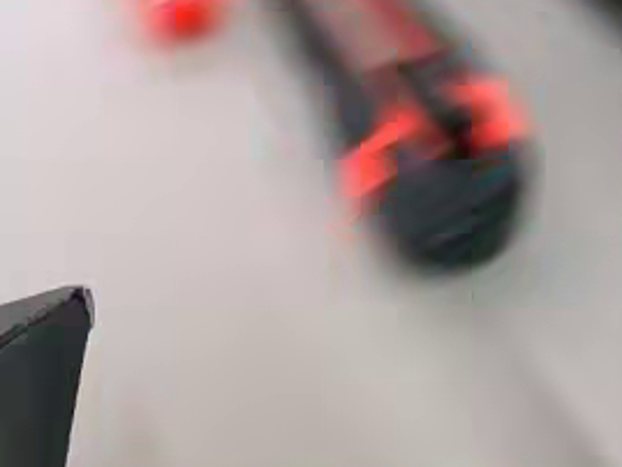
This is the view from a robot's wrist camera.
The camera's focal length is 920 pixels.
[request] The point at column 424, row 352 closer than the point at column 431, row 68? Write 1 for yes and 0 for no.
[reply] 1
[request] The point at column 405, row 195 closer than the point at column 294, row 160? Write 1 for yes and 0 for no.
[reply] 1
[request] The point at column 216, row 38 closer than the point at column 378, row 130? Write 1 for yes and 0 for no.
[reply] 0
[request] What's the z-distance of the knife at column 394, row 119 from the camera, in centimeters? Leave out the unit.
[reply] 18.9
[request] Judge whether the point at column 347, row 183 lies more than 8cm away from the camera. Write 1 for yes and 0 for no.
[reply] 1
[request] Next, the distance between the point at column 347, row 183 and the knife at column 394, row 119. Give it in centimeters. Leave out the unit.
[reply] 1.7
